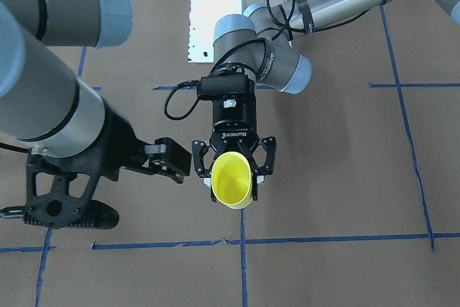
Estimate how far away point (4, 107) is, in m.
0.28
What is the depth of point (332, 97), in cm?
100.4
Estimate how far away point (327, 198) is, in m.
0.89
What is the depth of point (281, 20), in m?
0.81
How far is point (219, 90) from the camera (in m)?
0.67
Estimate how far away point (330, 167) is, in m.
0.92
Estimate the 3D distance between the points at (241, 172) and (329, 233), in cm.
30.3
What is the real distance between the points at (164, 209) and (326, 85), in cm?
50.4
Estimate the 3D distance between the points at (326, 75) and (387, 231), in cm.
42.9
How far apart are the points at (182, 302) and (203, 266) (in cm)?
8.0
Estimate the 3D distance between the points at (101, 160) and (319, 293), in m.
0.54
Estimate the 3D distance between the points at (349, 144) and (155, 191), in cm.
45.7
